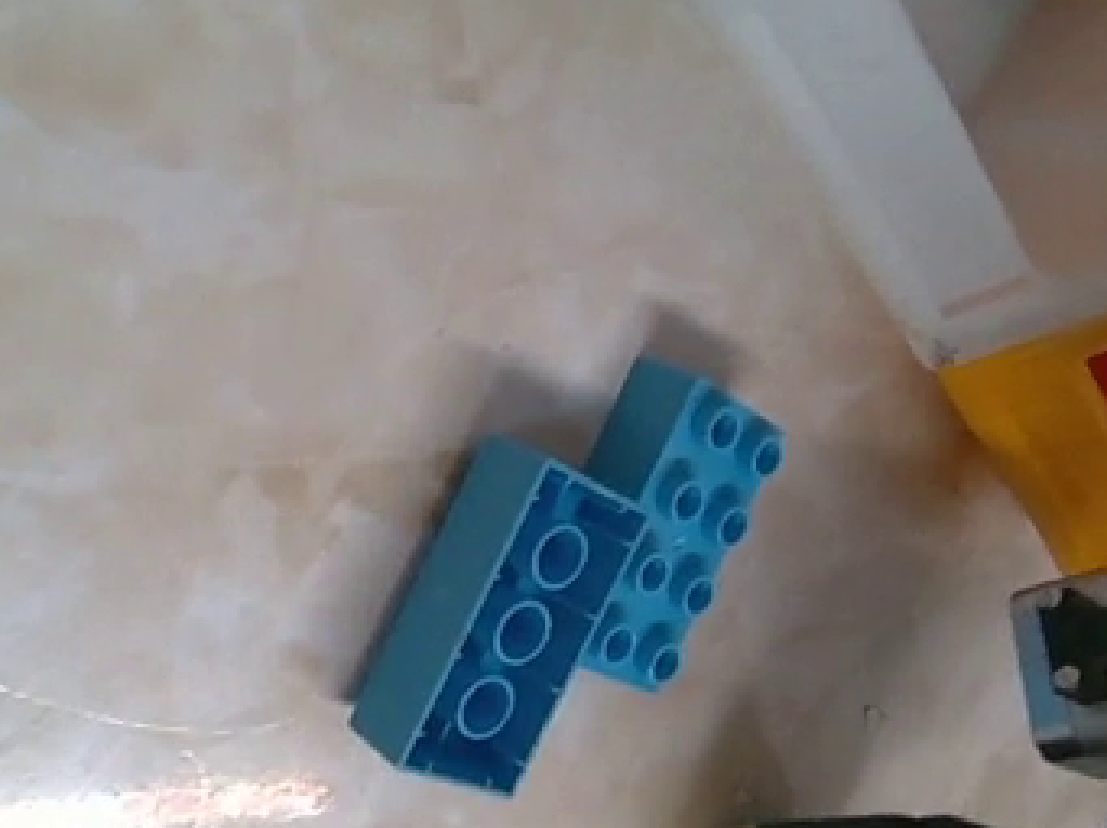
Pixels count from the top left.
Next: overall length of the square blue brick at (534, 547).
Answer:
Best guess, 6.3 centimetres.
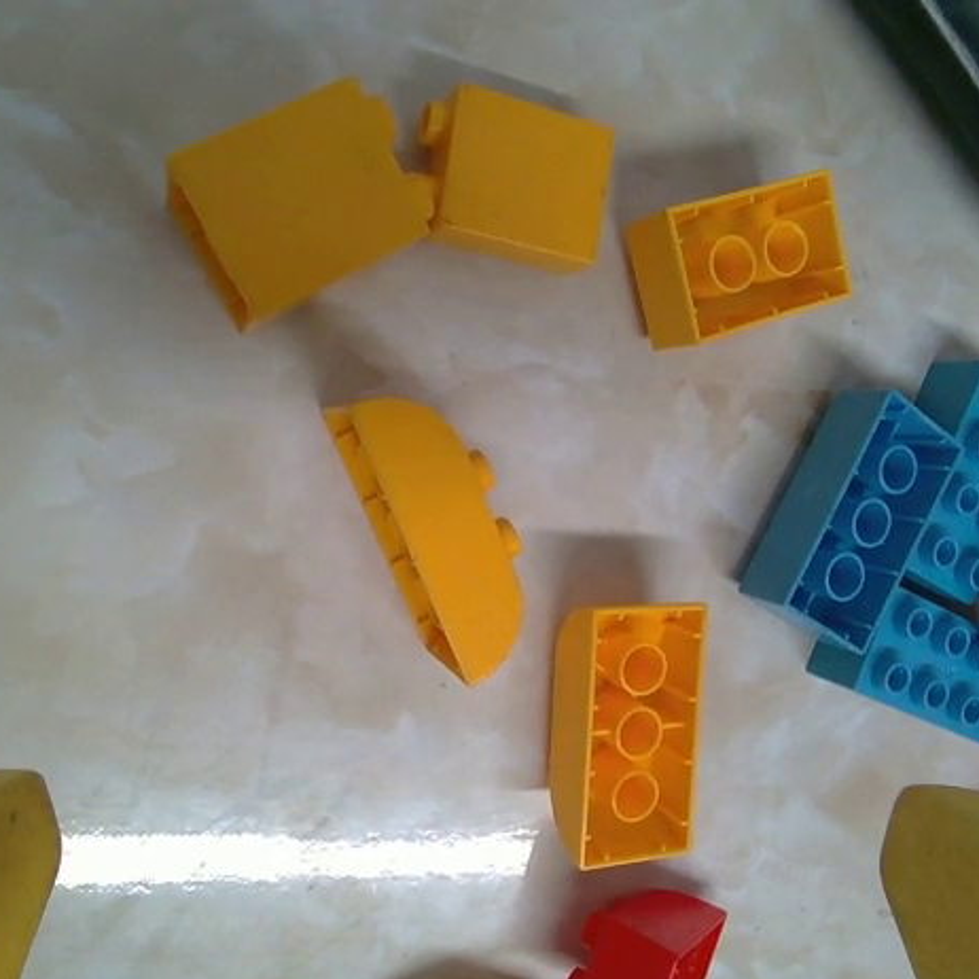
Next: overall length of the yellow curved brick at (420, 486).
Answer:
Best guess, 5.9 centimetres.
